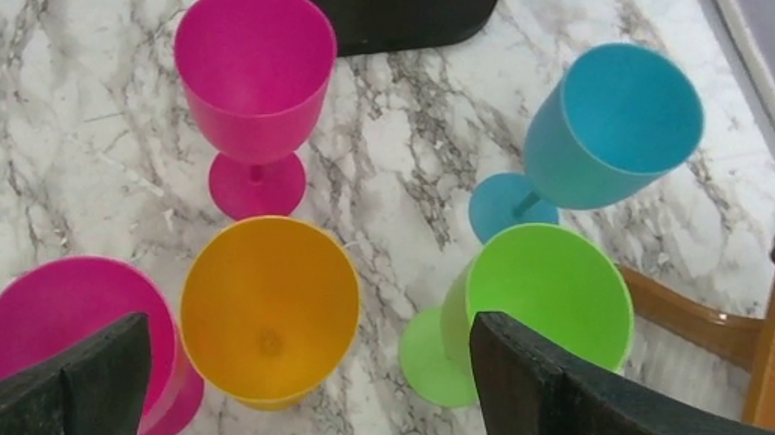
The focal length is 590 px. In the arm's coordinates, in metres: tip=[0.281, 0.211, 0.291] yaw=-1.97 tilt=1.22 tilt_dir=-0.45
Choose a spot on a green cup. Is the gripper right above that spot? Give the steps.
Green cup: pixel (544, 276)
Spot straight below the gripper: (275, 408)
Error right in the image ≈ 0.142 m
Error up in the image ≈ 0.060 m
Image right, in the arm's axes = (cos(yaw), sin(yaw)) = (cos(-1.97), sin(-1.97)) = (-0.389, -0.921)
Image up, in the arm's axes = (-sin(yaw), cos(yaw)) = (0.921, -0.389)
Move = error right × image right + error up × image up = 0.142 × (-0.389, -0.921) + 0.060 × (0.921, -0.389) = (0.000, -0.154) m
Goal = tip + move = (0.281, 0.211) + (0.000, -0.154) = (0.281, 0.057) m
Distance to move = √(0.000² + (-0.154)²) = 0.154 m
Lined up (within 0.02 m)? 0.154 ≥ 0.02, so no
